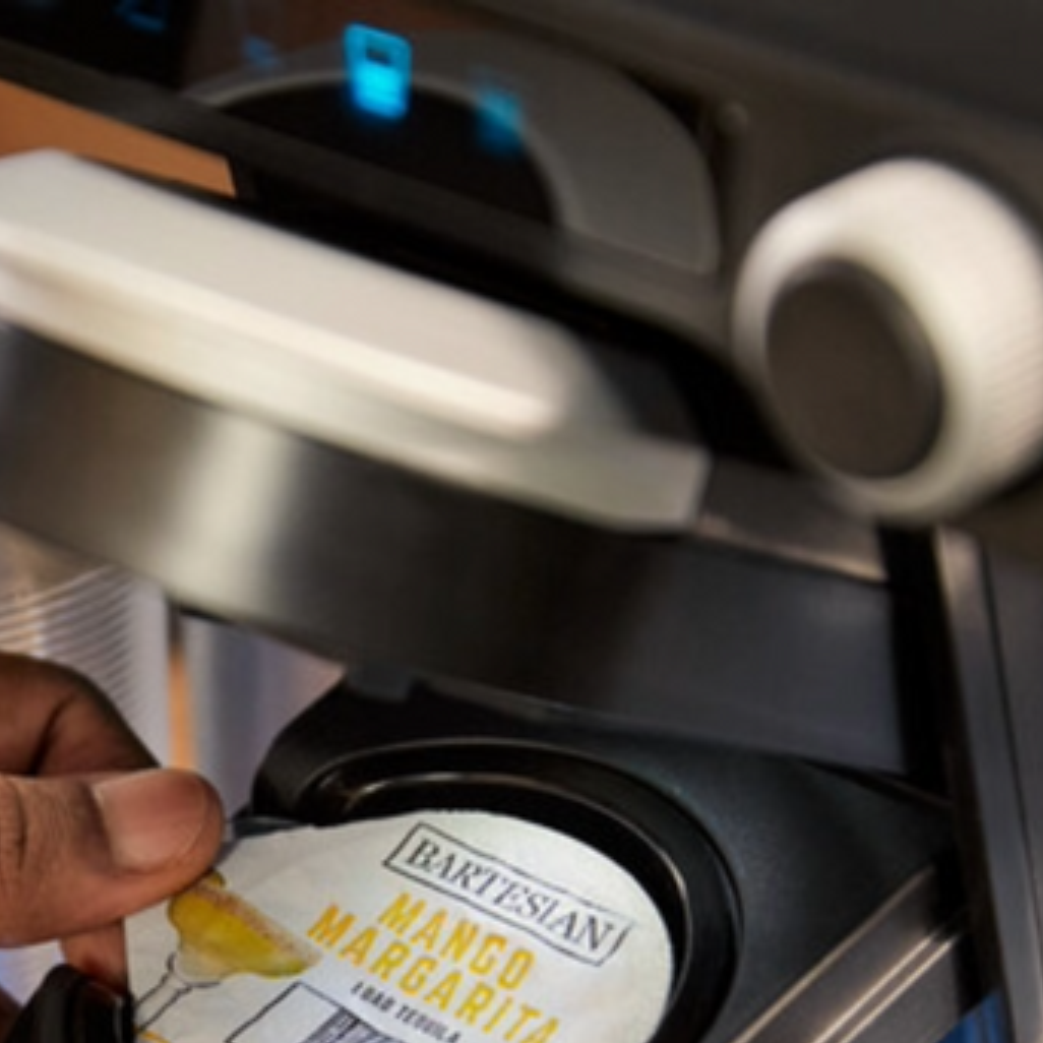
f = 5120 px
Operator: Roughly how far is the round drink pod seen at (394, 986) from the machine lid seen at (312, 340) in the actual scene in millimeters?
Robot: around 105 mm
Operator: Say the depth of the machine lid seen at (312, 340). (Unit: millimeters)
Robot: around 577 mm
